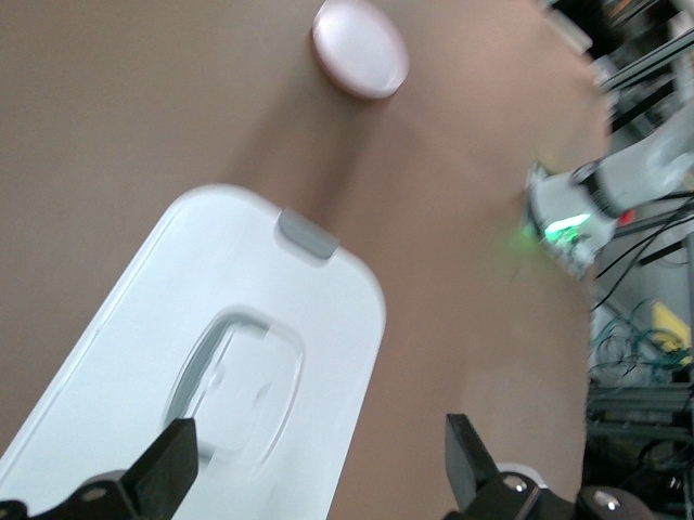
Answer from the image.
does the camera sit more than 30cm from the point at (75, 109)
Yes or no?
yes

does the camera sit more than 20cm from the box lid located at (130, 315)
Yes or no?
yes

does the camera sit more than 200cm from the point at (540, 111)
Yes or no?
no

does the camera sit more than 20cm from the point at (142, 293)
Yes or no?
yes

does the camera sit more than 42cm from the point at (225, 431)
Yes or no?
no

